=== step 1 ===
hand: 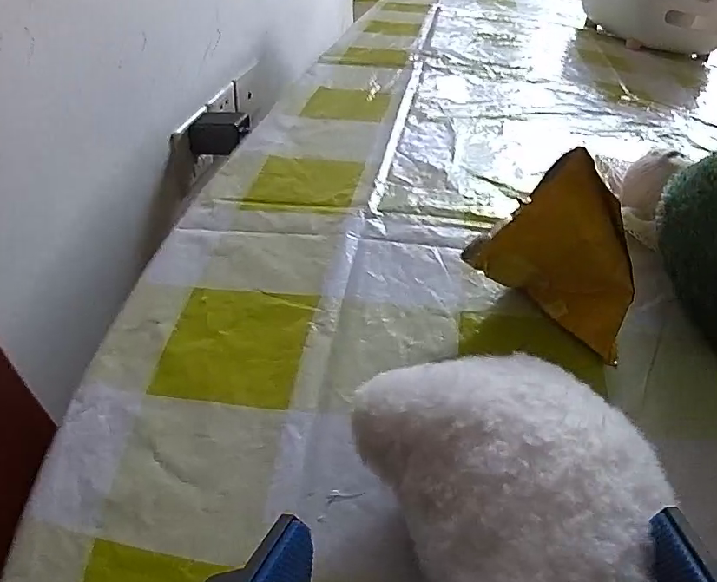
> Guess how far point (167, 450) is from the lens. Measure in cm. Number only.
16.7
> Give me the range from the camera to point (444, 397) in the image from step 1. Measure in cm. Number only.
12.6
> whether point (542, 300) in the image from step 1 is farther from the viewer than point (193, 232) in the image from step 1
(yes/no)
no
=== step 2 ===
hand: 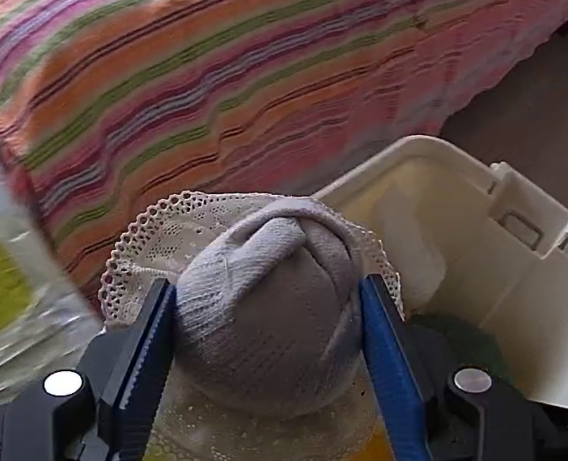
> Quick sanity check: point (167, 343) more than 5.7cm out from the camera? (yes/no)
yes
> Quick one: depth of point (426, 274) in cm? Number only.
28.6
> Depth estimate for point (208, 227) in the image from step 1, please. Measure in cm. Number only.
25.6
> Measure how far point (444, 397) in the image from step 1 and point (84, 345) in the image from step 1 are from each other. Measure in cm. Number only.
45.8
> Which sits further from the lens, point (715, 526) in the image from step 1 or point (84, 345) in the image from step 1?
point (84, 345) in the image from step 1
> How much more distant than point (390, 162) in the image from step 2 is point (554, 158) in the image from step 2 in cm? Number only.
88.6
